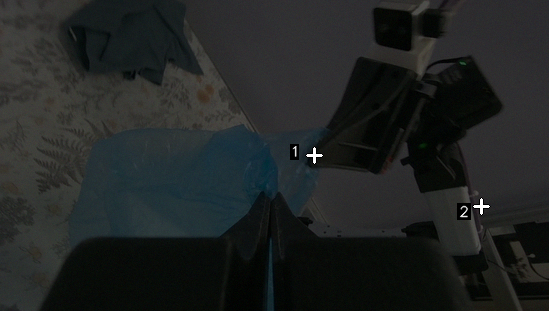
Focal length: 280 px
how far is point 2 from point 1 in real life 709 mm
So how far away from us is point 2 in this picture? 713 mm
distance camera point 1 227 mm
